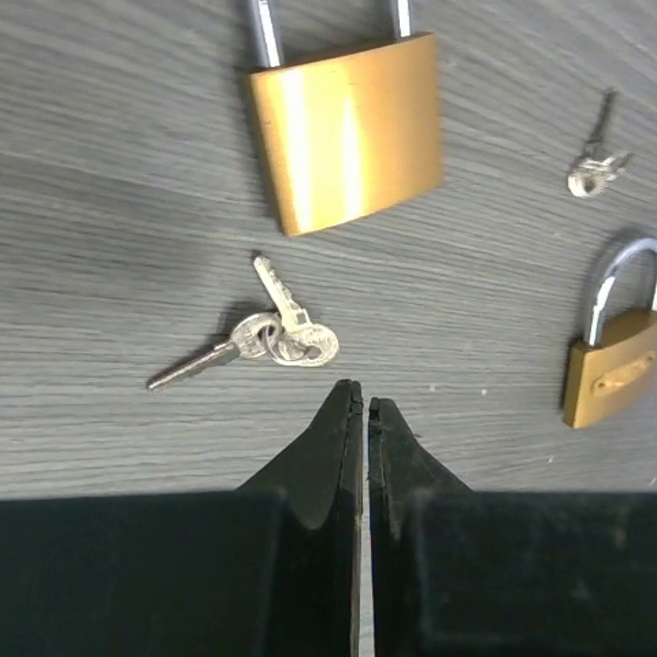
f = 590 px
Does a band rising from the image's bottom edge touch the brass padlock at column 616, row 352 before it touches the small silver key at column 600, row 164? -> yes
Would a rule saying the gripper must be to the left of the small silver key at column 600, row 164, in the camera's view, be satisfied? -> yes
